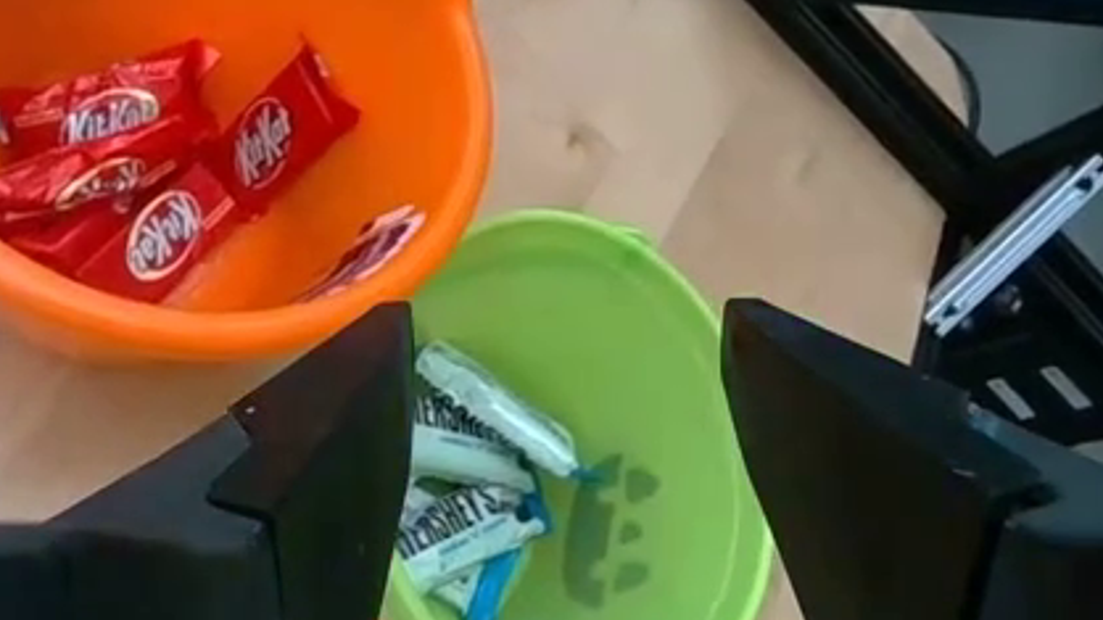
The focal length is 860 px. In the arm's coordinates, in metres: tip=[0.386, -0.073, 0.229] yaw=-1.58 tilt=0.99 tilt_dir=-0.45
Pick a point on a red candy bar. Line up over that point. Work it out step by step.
Red candy bar: pixel (294, 122)
Spot straight below the gripper: (129, 547)
Error right in the picture ≈ 0.017 m
Error up in the picture ≈ 0.139 m
Picture right, in the arm's axes = (cos(yaw), sin(yaw)) = (cos(-1.58), sin(-1.58)) = (-0.009, -1.000)
Picture up, in the arm's axes = (-sin(yaw), cos(yaw)) = (1.000, -0.009)
Move = error right * picture right + error up * picture up = 0.017 * (-0.009, -1.000) + 0.139 * (1.000, -0.009) = (0.139, -0.018) m
Target = tip + move = (0.386, -0.073) + (0.139, -0.018) = (0.525, -0.091) m
Length of the move = sqrt(0.139^2 + (-0.018)^2) = 0.140 m
Lined up already (within 0.02 m)? 0.140 >= 0.02, so no
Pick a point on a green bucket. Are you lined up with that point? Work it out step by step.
Green bucket: pixel (558, 296)
Spot straight below the gripper: (129, 547)
Error right in the picture ≈ 0.117 m
Error up in the picture ≈ 0.085 m
Picture right, in the arm's axes = (cos(yaw), sin(yaw)) = (cos(-1.58), sin(-1.58)) = (-0.009, -1.000)
Picture up, in the arm's axes = (-sin(yaw), cos(yaw)) = (1.000, -0.009)
Move = error right * picture right + error up * picture up = 0.117 * (-0.009, -1.000) + 0.085 * (1.000, -0.009) = (0.084, -0.118) m
Target = tip + move = (0.386, -0.073) + (0.084, -0.118) = (0.470, -0.191) m
Length of the move = sqrt(0.084^2 + (-0.118)^2) = 0.145 m
Lined up (within 0.02 m)? 0.145 >= 0.02, so no
